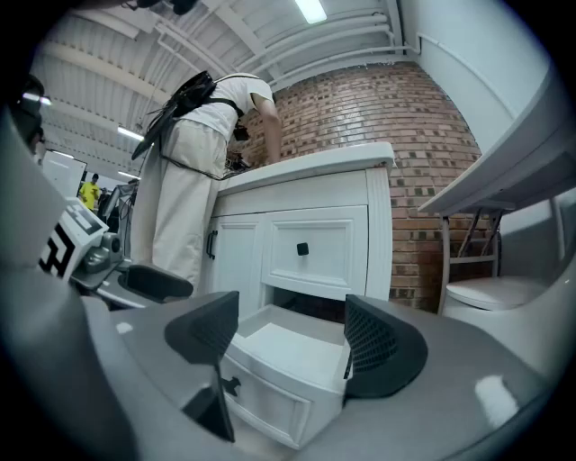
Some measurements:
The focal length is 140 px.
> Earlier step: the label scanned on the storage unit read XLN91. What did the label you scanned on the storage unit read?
The label read XLN91.
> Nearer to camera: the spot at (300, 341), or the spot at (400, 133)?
The spot at (300, 341)
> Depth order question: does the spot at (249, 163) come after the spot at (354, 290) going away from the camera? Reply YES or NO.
YES
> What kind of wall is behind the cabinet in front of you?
The wall behind the cabinet is brick.
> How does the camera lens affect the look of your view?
The wide-angle lens bends the scene and leaves the corners of the image dark.
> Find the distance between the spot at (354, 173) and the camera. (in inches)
12.2 in
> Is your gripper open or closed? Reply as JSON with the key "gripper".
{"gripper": "open"}
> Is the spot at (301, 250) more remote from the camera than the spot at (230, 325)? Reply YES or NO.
YES
